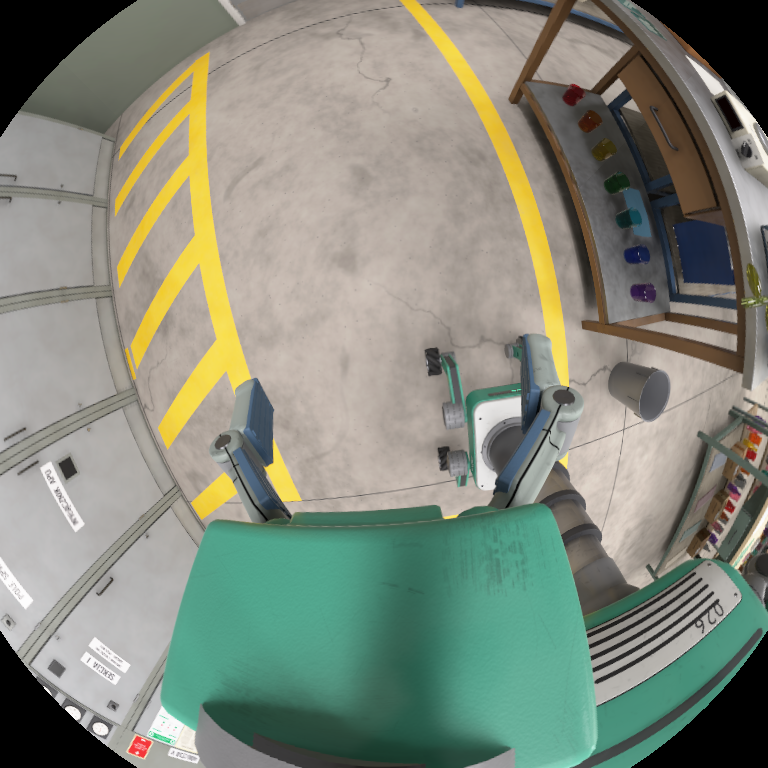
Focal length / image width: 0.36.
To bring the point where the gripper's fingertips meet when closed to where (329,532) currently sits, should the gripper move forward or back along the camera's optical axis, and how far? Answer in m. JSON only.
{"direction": "back", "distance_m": 0.084}

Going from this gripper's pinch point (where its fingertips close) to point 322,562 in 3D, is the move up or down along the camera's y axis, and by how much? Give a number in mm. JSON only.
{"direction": "down", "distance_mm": 34}

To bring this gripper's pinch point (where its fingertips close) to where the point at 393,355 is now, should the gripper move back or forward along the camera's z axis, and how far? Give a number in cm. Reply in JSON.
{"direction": "forward", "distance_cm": 99.5}

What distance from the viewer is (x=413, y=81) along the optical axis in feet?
2.389

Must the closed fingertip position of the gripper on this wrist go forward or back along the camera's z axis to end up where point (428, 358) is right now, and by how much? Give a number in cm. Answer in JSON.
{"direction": "forward", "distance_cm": 88.4}

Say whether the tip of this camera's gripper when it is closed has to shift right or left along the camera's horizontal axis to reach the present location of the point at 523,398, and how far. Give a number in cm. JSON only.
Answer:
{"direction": "right", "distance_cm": 5.2}

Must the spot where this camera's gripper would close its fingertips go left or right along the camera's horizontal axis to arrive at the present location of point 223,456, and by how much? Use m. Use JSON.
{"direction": "left", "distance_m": 0.059}

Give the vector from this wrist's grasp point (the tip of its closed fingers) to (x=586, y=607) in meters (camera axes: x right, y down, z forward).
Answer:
(0.284, 0.320, 0.092)

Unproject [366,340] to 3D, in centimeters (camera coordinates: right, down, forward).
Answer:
(-7.2, -17.8, 111.5)

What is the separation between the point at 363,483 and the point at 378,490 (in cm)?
8.5

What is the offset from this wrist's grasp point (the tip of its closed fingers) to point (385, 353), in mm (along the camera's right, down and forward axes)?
(5, -121, 996)

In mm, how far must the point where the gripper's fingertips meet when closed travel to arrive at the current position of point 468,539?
95

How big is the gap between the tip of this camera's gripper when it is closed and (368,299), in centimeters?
100.0

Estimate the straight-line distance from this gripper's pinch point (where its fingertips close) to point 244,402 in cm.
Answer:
6.6

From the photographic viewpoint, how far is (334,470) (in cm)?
130.8

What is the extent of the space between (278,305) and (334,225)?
1.372ft

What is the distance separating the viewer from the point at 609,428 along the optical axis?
1111 mm

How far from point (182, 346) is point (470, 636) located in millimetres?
1637

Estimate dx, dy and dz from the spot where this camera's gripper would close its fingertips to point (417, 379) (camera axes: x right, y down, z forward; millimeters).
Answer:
(138, -14, 1014)

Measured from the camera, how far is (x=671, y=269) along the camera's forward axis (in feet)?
2.257
